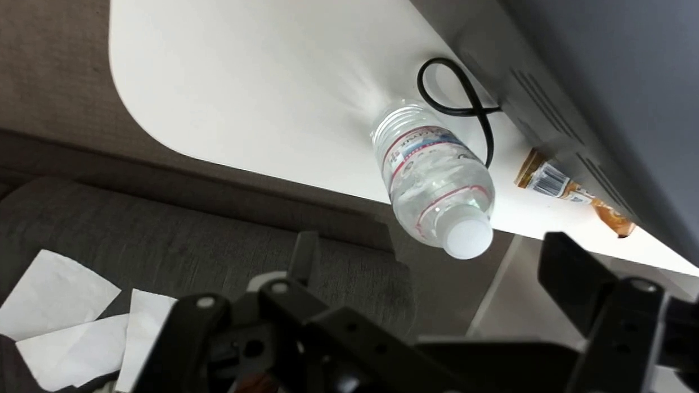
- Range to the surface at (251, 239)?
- 88.5 cm
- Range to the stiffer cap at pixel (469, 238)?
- 21.8 cm
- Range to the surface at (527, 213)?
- 43.6 cm
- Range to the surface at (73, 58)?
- 106.1 cm
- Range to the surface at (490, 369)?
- 8.7 cm
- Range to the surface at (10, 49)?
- 104.1 cm
